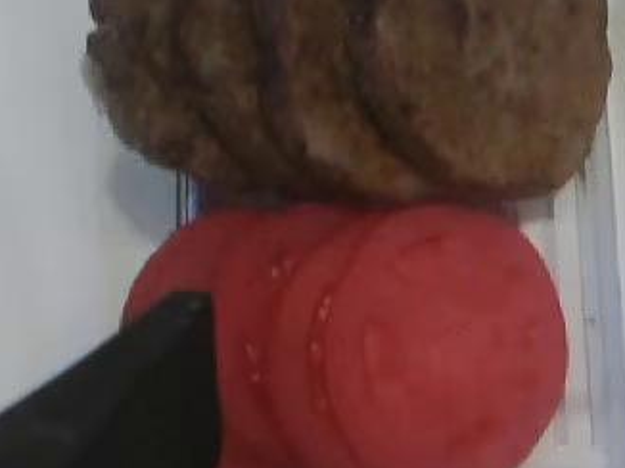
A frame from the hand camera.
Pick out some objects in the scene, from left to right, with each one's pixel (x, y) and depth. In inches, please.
brown meat patty: [158, 123], 9.5 in
red tomato slice: [190, 257], 9.8 in
red tomato slice: [250, 284], 10.0 in

